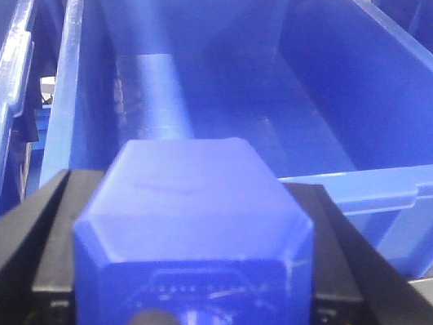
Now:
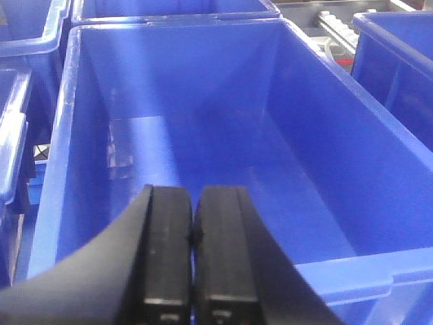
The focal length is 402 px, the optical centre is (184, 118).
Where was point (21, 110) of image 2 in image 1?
[27, 29]
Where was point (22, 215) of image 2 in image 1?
[29, 142]
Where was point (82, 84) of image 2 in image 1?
[89, 9]
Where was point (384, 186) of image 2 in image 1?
[403, 114]
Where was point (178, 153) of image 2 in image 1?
[187, 90]
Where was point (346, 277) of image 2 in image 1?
[370, 187]
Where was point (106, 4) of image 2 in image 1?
out of view
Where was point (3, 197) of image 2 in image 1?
[12, 108]
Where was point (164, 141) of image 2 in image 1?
[172, 78]
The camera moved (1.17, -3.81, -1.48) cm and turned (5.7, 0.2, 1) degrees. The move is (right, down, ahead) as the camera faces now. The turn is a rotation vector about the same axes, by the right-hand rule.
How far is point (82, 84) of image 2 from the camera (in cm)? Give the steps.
In image 1: (89, 9)
Lens distortion: small
Corrected for the turn = (89, 9) rotated by (-5.7, -0.2, -1) degrees = (88, 53)
Disparity in y = 53 - 84 = -31 px
Pixels from centre = 53 - 118 = -65 px
Depth = (focal length * move down - pixels from centre * move ahead) / disparity = (402 * (-3.81) - (-65) * (-1.48)) / (-31) = (-1531.62 - 96.2) / (-31) = -1627.82 / (-31) = 52.5 cm
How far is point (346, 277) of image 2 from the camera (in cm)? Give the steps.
In image 1: (370, 187)
Lens distortion: small
Corrected for the turn = (370, 187) rotated by (-5.7, -0.2, -1) degrees = (374, 226)
Disparity in y = 226 - 277 = -51 px
Pixels from centre = 226 - 118 = 108 px
Depth = (focal length * move down - pixels from centre * move ahead) / disparity = (402 * (-3.81) - 108 * (-1.48)) / (-51) = (-1531.62 - (-159.84)) / (-51) = -1371.78 / (-51) = 26.9 cm
